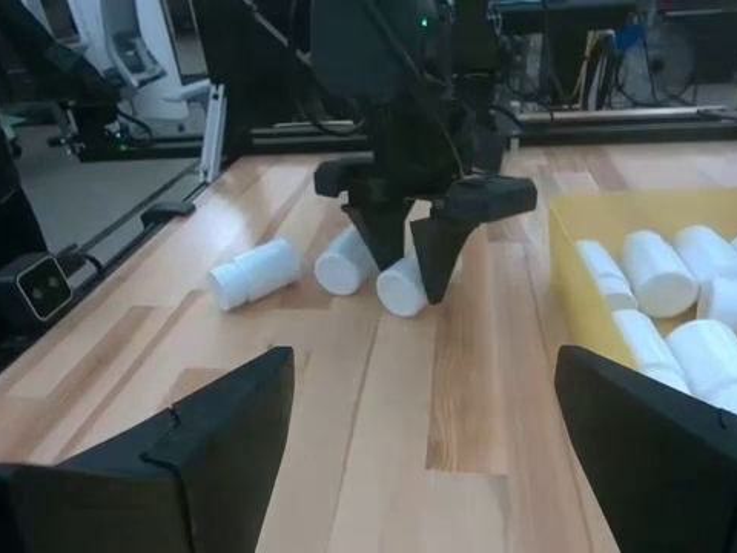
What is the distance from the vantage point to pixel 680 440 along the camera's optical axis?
0.066 meters

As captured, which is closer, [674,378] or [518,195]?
[674,378]

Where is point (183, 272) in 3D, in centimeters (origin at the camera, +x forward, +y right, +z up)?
(47.6, -17.5, 0.4)

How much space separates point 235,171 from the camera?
714mm

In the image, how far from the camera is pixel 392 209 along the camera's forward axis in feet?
1.265

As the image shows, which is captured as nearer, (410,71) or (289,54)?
(410,71)

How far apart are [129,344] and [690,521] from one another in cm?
39.3

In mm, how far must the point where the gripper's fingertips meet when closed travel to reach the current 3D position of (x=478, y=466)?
186

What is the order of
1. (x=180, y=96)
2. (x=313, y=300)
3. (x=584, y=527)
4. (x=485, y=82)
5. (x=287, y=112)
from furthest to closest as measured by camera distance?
(x=180, y=96), (x=287, y=112), (x=485, y=82), (x=313, y=300), (x=584, y=527)

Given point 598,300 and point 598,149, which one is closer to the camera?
point 598,300

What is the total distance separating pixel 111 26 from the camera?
11.153 ft

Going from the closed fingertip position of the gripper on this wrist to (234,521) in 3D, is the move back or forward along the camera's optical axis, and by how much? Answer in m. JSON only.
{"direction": "back", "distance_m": 0.033}

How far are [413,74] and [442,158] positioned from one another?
0.080 meters

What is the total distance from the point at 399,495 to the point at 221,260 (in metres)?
0.311

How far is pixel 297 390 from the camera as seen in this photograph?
32.8 centimetres

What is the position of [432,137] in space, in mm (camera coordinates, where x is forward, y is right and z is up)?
(323, 42, 90)

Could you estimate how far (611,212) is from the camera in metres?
0.391

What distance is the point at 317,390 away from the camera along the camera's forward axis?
1.070 ft

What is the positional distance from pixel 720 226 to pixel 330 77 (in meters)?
0.329

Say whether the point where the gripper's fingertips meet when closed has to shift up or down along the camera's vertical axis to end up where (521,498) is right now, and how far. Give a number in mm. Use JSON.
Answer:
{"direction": "down", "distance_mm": 93}

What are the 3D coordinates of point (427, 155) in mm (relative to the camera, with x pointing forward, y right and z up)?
(328, 39, 79)

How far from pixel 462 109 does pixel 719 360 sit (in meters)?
0.216

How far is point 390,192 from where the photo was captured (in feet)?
1.209

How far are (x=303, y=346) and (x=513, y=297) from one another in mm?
170

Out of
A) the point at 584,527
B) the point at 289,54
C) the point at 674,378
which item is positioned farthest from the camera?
the point at 289,54

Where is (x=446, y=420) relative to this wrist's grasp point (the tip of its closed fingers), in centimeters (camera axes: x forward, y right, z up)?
(18.8, 3.4, -6.7)

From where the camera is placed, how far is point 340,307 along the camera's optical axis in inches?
15.93
